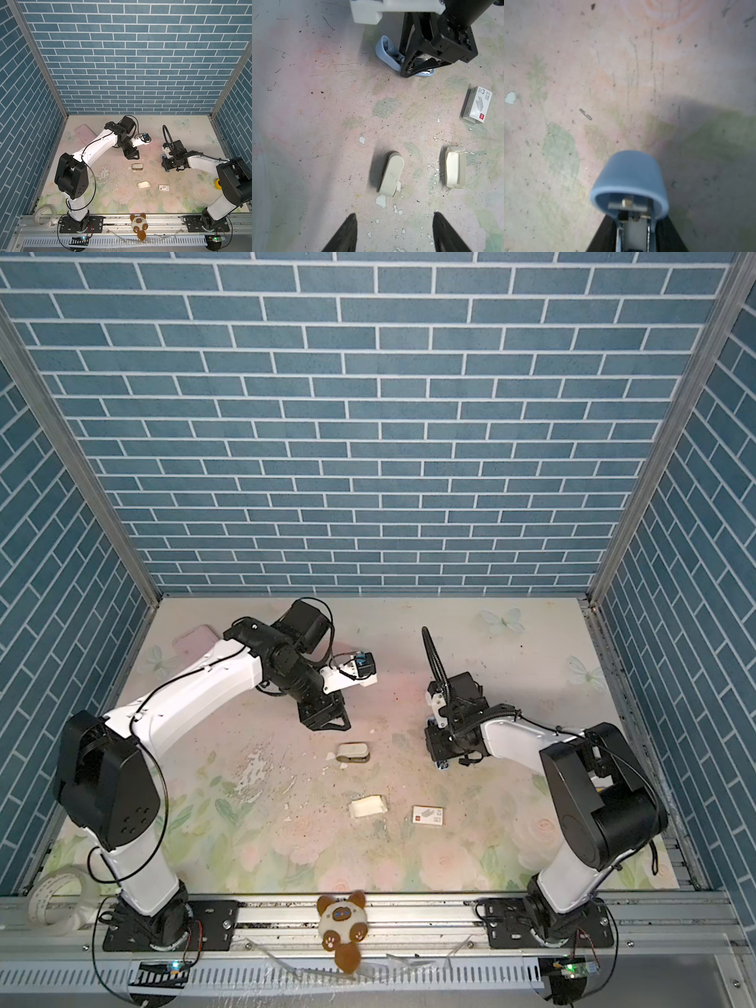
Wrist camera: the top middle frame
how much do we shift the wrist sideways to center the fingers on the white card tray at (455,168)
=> right: 0.109m
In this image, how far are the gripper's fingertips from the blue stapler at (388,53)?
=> about 0.214m
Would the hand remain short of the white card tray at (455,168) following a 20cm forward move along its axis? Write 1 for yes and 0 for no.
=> 0
